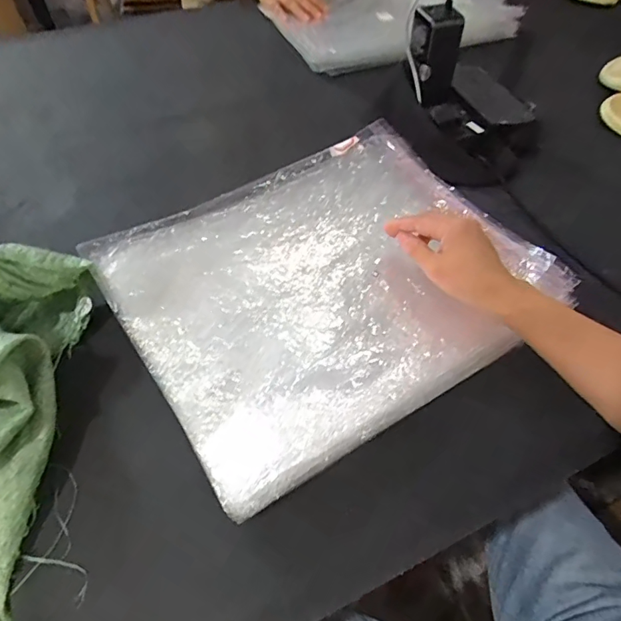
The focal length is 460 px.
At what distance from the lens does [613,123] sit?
0.685 meters

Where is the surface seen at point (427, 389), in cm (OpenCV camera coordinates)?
(10.2, 7.0, 39.6)

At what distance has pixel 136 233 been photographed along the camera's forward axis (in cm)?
49.3

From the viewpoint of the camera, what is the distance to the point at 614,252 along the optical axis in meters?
0.721

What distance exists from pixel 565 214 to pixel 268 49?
632 mm

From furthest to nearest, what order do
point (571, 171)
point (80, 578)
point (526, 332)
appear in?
1. point (571, 171)
2. point (526, 332)
3. point (80, 578)

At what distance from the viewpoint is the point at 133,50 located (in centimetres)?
77.8

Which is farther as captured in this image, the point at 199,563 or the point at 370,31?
the point at 370,31

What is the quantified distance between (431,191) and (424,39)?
205 mm

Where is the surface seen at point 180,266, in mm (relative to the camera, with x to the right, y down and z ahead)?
(-135, -45, 493)

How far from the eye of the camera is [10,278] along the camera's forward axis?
41.7 centimetres

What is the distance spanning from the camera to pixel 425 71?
0.619 m

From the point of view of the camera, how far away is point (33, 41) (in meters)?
0.816

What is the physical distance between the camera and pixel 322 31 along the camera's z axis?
0.882 meters

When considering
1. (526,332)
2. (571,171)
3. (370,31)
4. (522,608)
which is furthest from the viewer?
(370,31)

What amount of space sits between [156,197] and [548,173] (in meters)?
0.534

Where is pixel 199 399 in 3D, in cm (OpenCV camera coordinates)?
(-9.5, 7.7, 39.6)

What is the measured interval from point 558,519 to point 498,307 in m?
0.361

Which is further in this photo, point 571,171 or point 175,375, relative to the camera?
point 571,171

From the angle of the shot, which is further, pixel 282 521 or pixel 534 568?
pixel 534 568

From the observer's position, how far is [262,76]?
93.2 centimetres

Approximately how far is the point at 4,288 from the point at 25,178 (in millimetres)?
300
